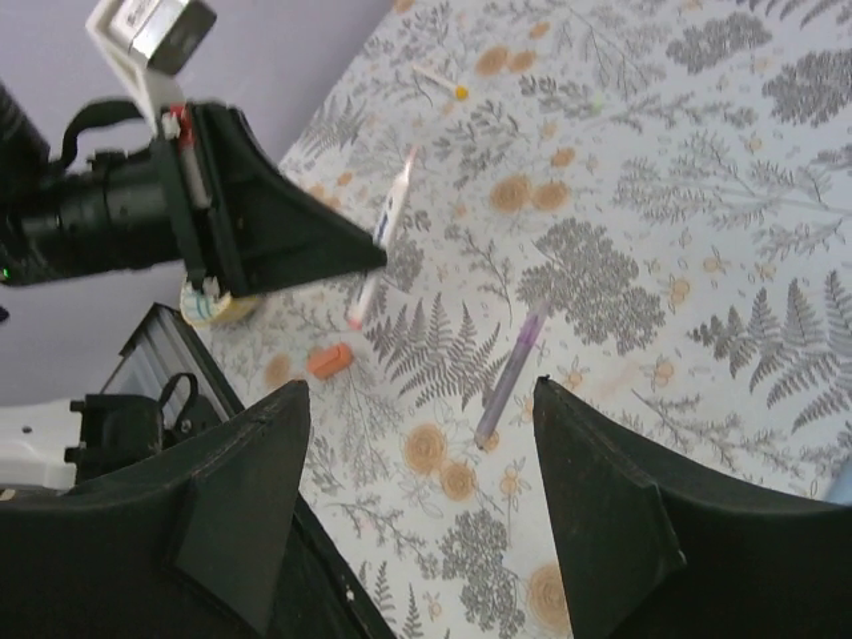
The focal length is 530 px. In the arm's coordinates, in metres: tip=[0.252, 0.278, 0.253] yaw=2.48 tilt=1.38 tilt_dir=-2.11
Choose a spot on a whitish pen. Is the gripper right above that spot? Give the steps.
Whitish pen: pixel (394, 203)
Spot straight below the gripper: (631, 501)
Gap right in the image ≈ -0.073 m
Gap up in the image ≈ 0.159 m
Image right, in the arm's axes = (cos(yaw), sin(yaw)) = (cos(2.48), sin(2.48)) = (-0.789, 0.614)
Image up, in the arm's axes = (-sin(yaw), cos(yaw)) = (-0.614, -0.789)
Move = gap right * image right + gap up * image up = -0.073 * (-0.789, 0.614) + 0.159 * (-0.614, -0.789) = (-0.040, -0.170) m
Goal = tip + move = (0.252, 0.278) + (-0.040, -0.170) = (0.212, 0.108) m
Distance to move = sqrt((-0.040)^2 + (-0.170)^2) = 0.175 m
Lined up (within 0.02 m)? 0.175 >= 0.02, so no
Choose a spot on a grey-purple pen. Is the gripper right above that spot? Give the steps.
Grey-purple pen: pixel (537, 318)
Spot straight below the gripper: (631, 501)
Gap right in the image ≈ -0.048 m
Gap up in the image ≈ 0.141 m
Image right, in the arm's axes = (cos(yaw), sin(yaw)) = (cos(2.48), sin(2.48)) = (-0.789, 0.614)
Image up, in the arm's axes = (-sin(yaw), cos(yaw)) = (-0.614, -0.789)
Move = gap right * image right + gap up * image up = -0.048 * (-0.789, 0.614) + 0.141 * (-0.614, -0.789) = (-0.049, -0.141) m
Goal = tip + move = (0.252, 0.278) + (-0.049, -0.141) = (0.203, 0.137) m
Distance to move = sqrt((-0.049)^2 + (-0.141)^2) = 0.149 m
Lined up (within 0.02 m)? 0.149 >= 0.02, so no
